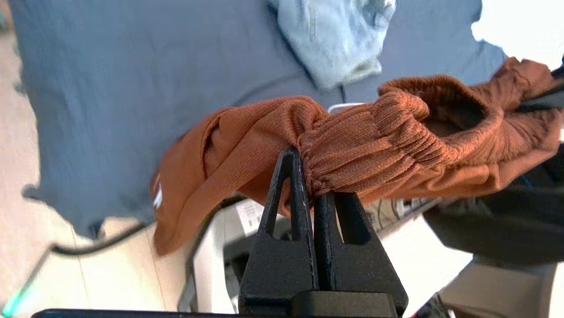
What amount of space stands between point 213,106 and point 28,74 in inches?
11.18

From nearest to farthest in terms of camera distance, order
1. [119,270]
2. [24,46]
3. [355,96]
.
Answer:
1. [24,46]
2. [355,96]
3. [119,270]

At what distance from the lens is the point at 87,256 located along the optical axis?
3.106 ft

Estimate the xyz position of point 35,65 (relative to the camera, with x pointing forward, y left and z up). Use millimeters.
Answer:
(445, 386, 151)

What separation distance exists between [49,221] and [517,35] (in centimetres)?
171.0

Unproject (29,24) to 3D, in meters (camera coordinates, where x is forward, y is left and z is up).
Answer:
(0.447, 0.396, 0.215)

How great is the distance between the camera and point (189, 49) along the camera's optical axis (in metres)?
0.514

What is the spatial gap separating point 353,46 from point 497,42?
708mm

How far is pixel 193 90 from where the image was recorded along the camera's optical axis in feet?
1.644

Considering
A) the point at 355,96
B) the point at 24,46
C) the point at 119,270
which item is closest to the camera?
the point at 24,46

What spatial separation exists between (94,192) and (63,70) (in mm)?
196

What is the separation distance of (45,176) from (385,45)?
786mm

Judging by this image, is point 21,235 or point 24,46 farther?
point 21,235

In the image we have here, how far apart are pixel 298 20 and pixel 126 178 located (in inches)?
17.15

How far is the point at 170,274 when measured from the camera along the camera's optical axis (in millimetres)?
1018

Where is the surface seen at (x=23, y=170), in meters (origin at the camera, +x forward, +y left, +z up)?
(0.924, 0.842, -0.025)

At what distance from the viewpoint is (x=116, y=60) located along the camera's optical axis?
0.474 m

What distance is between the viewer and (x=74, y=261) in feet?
3.058

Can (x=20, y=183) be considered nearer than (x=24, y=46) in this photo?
No

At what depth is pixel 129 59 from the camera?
1.573ft

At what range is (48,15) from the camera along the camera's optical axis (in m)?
0.448

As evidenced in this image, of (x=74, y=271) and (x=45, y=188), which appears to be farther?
(x=74, y=271)

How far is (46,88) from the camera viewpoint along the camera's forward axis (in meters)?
0.445
